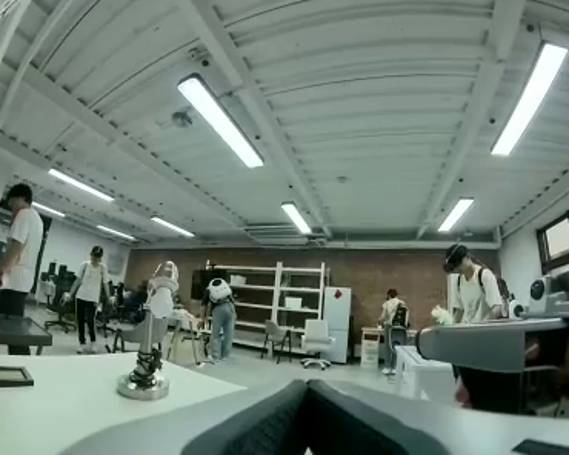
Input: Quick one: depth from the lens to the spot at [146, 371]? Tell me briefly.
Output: That's 0.52 meters.
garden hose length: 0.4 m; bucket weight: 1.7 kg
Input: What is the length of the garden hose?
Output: 0.4 m
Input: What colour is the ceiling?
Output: The ceiling is white.
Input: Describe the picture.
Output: A wide-angle view of a workshop-like room with several people standing at work areas, white tables in front, shelves against a brown back wall and long lights on a white ceiling.
